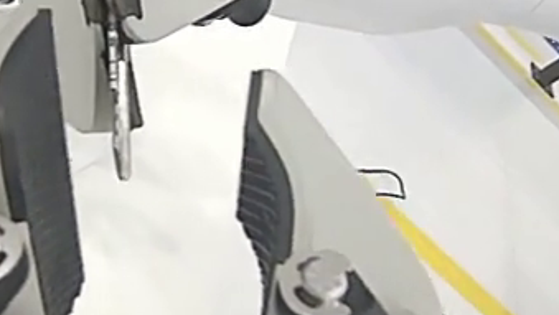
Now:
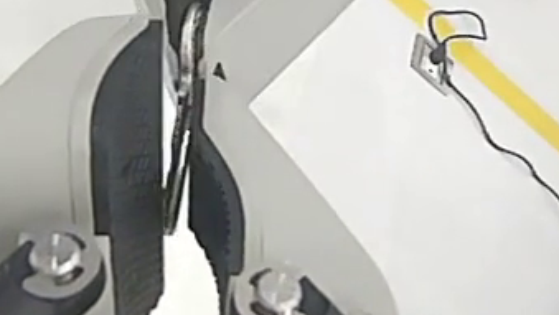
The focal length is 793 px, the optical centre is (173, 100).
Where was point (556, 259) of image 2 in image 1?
out of view
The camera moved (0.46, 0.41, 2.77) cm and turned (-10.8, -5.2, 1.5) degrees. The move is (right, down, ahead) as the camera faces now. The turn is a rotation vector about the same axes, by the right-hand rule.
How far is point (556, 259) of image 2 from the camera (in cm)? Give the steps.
In image 1: out of view, so can't triangulate
Depth ≈ 182.6 cm
